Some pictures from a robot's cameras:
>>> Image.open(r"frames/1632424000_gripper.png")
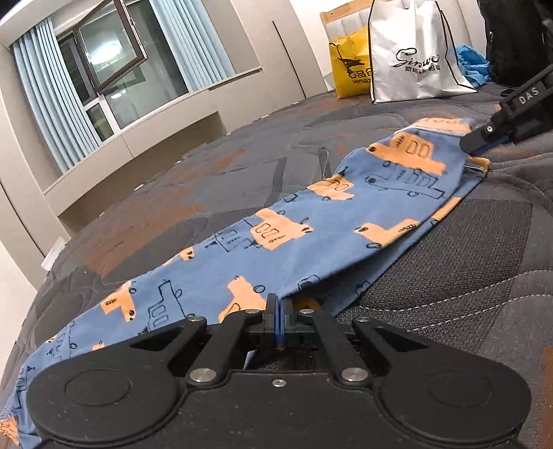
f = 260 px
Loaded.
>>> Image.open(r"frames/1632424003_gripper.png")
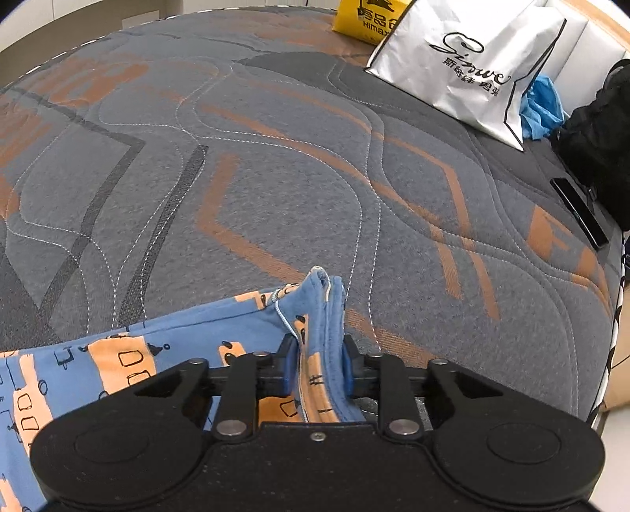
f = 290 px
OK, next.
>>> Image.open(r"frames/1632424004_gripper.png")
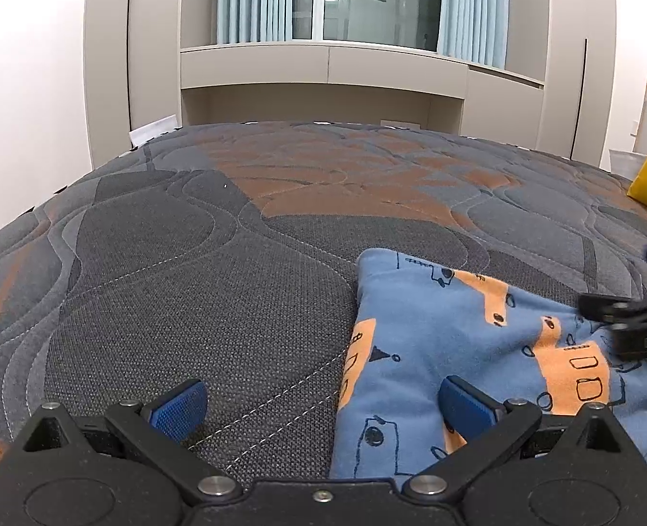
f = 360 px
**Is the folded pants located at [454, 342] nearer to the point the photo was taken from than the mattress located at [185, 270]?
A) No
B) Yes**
B

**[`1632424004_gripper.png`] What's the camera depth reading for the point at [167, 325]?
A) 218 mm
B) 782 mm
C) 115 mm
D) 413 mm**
A

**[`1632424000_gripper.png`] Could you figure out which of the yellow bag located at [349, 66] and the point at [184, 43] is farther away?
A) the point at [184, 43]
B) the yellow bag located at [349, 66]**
A

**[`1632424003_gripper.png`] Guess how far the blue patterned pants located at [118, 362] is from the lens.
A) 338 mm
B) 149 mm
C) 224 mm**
B

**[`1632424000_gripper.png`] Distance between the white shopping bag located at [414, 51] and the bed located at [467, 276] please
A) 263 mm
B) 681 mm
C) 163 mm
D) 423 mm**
B

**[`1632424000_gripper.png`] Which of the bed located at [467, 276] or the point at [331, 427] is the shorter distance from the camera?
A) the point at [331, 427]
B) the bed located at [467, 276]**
A

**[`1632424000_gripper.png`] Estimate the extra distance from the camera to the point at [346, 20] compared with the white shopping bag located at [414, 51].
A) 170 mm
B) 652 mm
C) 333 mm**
B

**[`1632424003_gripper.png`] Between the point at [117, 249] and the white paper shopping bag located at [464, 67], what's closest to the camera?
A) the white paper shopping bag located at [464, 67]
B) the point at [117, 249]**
B

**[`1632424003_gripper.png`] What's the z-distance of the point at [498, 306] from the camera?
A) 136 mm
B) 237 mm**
B

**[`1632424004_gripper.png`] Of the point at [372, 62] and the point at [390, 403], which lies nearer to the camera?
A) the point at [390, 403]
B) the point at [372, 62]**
A

